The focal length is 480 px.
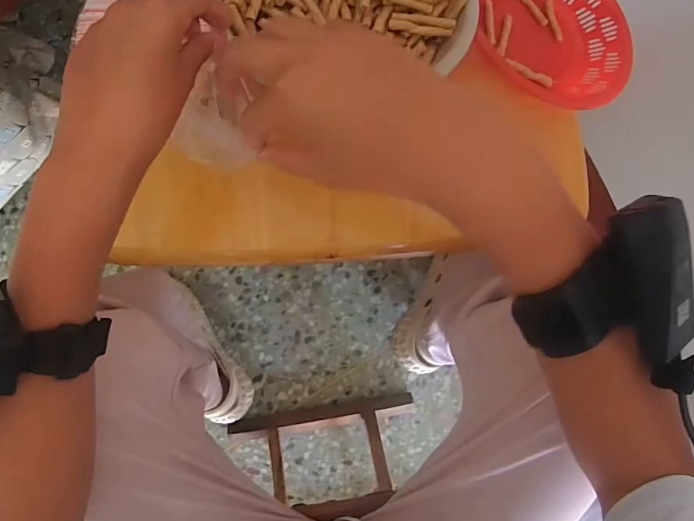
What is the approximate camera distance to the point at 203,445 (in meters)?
0.37

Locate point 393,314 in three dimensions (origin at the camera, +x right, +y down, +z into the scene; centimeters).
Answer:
(8.0, 9.2, 82.2)

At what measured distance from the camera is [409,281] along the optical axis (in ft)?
2.73

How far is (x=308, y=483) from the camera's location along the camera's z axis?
0.80 meters

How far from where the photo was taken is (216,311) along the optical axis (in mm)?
791

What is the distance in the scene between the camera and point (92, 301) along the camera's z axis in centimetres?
21.4

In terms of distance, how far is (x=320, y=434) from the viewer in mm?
808

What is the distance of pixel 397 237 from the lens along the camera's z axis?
0.37 m

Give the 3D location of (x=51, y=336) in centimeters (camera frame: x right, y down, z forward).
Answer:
(-13.3, 3.2, 18.6)

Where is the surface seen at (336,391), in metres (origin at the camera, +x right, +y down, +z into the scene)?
(-0.016, 0.223, 0.805)

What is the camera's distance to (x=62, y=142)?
0.20m

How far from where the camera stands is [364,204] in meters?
0.37
